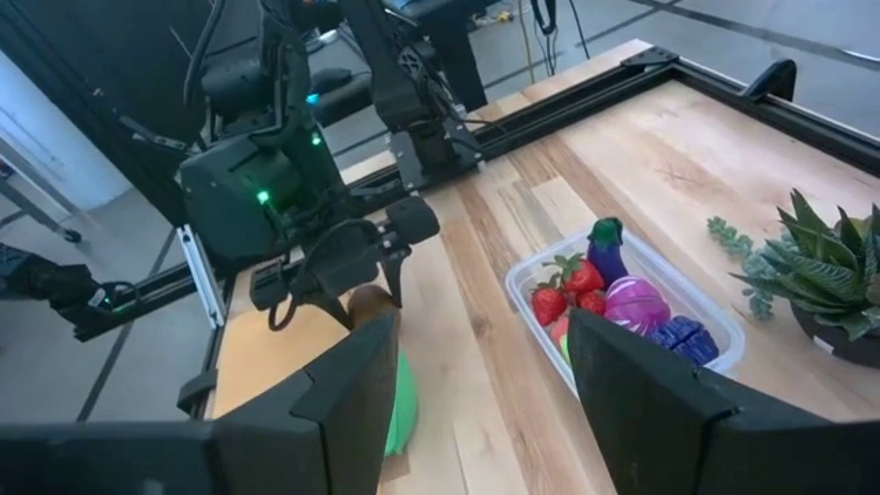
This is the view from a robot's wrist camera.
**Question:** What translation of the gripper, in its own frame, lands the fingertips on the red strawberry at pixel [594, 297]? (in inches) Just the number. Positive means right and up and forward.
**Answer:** 4.8, -4.7, 10.1

